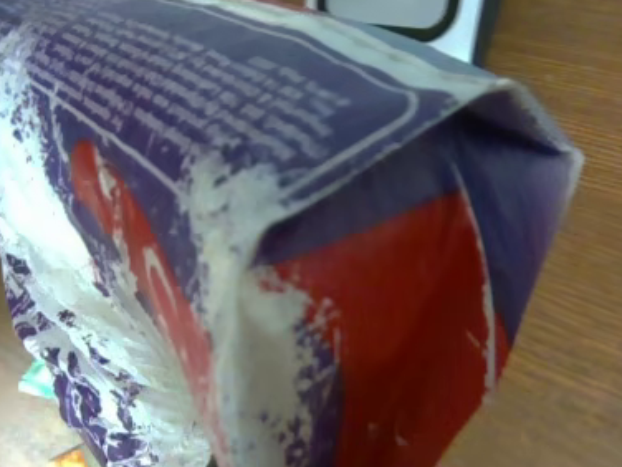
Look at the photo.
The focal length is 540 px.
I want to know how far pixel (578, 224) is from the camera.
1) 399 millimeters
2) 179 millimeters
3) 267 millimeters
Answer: 3) 267 millimeters
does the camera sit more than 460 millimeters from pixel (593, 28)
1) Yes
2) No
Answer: 2) No
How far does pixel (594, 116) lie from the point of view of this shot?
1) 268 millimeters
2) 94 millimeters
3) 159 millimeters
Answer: 1) 268 millimeters
